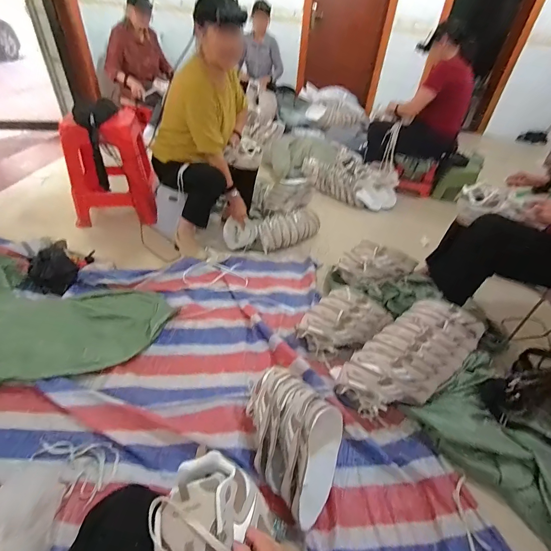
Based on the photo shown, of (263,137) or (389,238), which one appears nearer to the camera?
(389,238)

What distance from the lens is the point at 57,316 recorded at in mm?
1030

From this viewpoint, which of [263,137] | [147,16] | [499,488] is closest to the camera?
[499,488]

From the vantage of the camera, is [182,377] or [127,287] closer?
[182,377]

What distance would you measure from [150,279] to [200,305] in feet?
0.789

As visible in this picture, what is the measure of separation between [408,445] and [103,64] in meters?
2.907

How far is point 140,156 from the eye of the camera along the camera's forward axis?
58.03 inches

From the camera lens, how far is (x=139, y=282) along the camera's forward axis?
121.7 centimetres

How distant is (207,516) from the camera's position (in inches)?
15.43

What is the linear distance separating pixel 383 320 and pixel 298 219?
2.172 ft

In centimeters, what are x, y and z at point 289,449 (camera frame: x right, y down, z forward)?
(3.3, 40.4, 72.5)

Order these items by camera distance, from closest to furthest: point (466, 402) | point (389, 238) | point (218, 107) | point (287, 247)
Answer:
1. point (466, 402)
2. point (218, 107)
3. point (287, 247)
4. point (389, 238)

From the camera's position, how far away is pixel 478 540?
0.681 meters

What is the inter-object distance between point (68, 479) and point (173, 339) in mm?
447

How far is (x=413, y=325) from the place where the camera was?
3.238ft

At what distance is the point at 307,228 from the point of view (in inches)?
61.44

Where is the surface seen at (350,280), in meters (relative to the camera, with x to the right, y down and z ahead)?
(0.315, 0.022, 1.298)

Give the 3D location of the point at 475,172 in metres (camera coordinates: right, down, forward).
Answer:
(1.302, -0.673, 2.027)

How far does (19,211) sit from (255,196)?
4.100 ft

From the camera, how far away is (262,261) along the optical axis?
1.490 meters

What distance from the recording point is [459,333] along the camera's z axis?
1.014m

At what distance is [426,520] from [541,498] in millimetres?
270
